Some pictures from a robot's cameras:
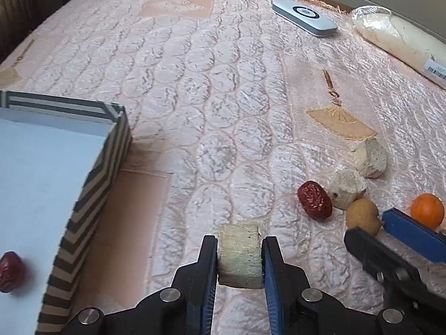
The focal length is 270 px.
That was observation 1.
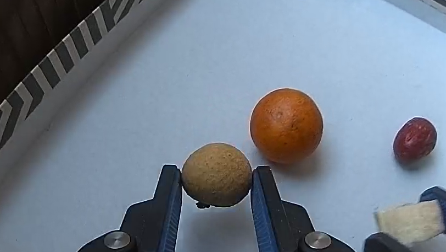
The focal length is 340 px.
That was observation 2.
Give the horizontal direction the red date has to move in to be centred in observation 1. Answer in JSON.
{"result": "left"}
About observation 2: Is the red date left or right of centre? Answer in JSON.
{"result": "right"}
